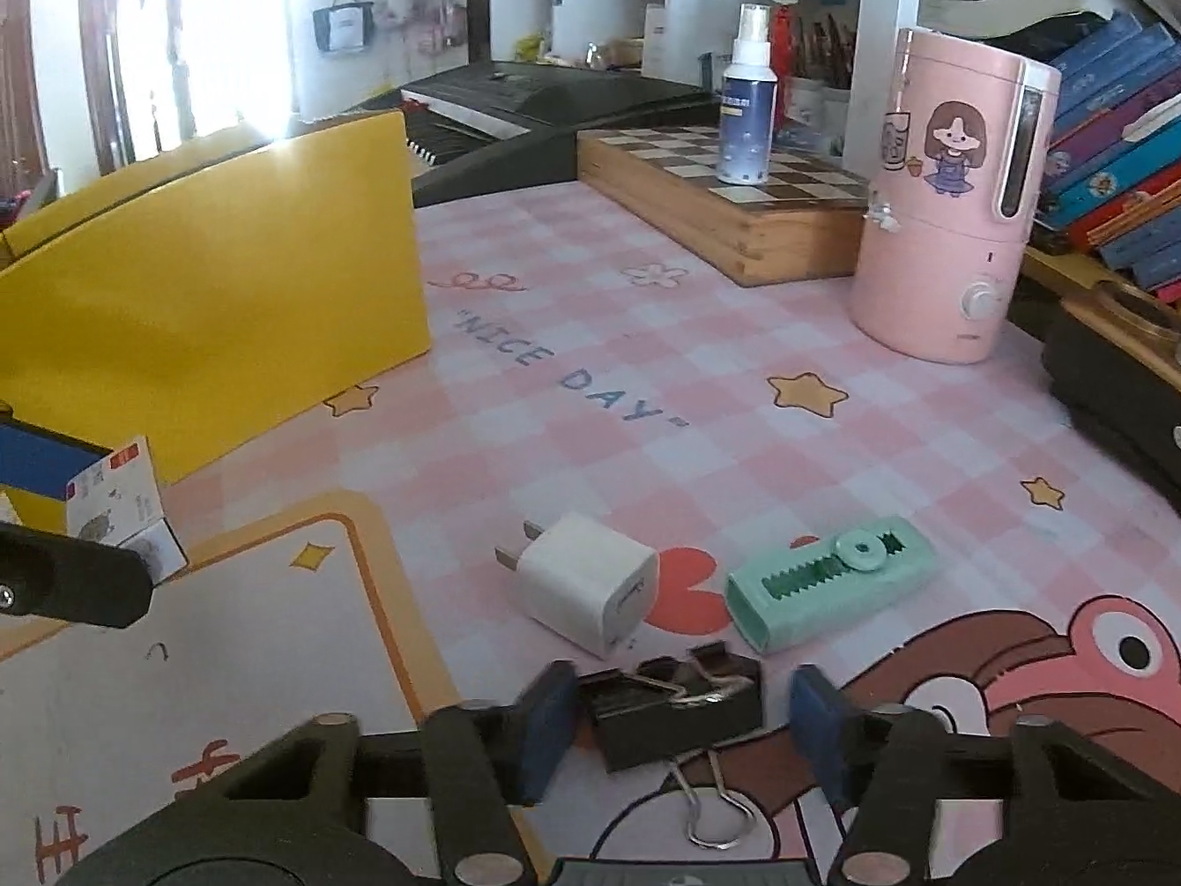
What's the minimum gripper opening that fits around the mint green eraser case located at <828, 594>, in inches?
~1.1 in
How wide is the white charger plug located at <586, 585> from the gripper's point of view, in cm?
~3.8 cm
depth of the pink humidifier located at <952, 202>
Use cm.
~25.0 cm
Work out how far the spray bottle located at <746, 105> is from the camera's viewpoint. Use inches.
~12.8 in
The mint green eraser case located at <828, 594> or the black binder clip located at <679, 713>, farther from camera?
the mint green eraser case
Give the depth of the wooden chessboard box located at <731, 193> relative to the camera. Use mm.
~349 mm
